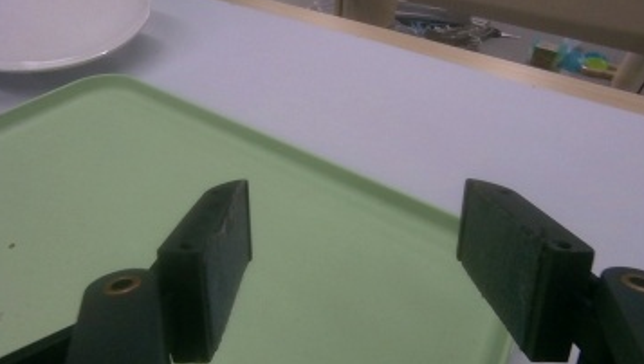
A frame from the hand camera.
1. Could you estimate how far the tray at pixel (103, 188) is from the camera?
The camera is 279 millimeters from the tray at pixel (103, 188).
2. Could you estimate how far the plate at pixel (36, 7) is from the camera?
The camera is 414 millimeters from the plate at pixel (36, 7).
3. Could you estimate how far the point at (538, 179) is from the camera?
The camera is 312 millimeters from the point at (538, 179).
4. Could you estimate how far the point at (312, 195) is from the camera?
The camera is 287 millimeters from the point at (312, 195).
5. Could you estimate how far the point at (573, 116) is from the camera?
The camera is 378 millimeters from the point at (573, 116).
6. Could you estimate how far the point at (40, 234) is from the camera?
The camera is 250 millimeters from the point at (40, 234).
